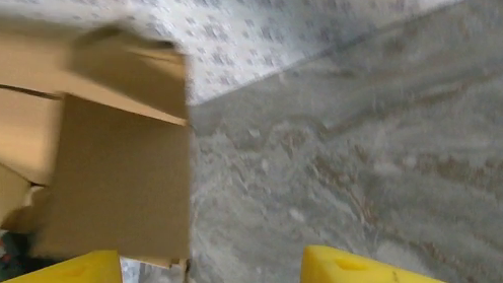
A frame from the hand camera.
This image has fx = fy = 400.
1. the depth at the box @ (82,134), in centimetres? Number only.
13.9
2. Do I correct left or right to get aligned with the box @ (82,134)?
left
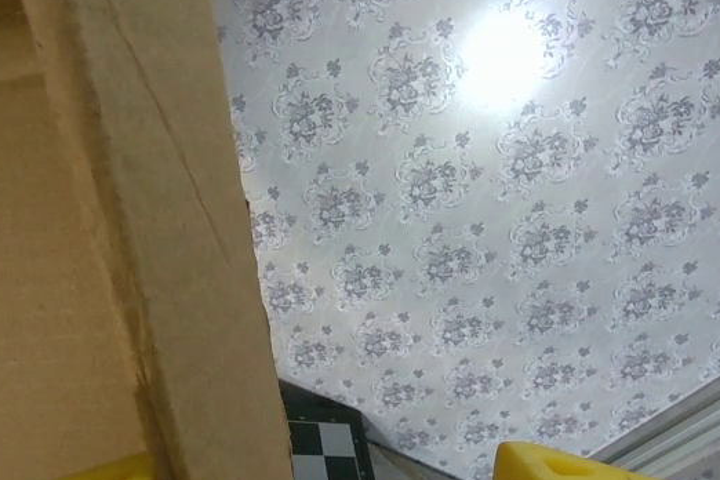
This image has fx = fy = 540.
3. the depth at the cardboard @ (93,102), in centimetres? Number only.
6.4
4. Do I correct left or right to get aligned with the cardboard @ (93,102)?
left
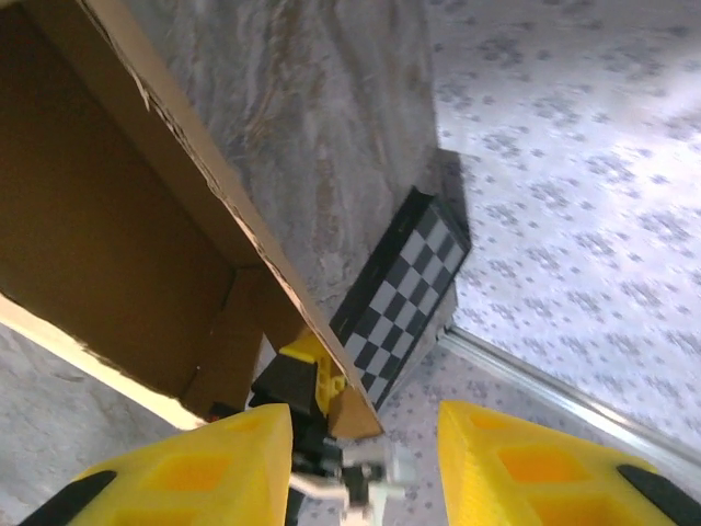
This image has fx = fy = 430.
5. the depth at the cardboard @ (145,271), in centimetres? Number only.
31.6
6. Do I correct left or right to get aligned with the cardboard @ (145,271)?
left
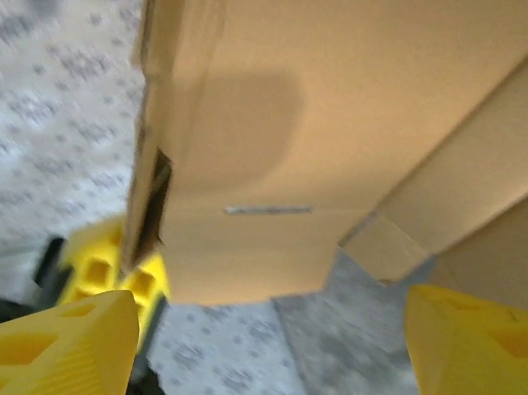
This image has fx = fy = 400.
7. the depth at the cardboard @ (317,45), in centimetres? Number only.
15.1
8. Do I correct left or right to get aligned with the cardboard @ (317,45)?
right
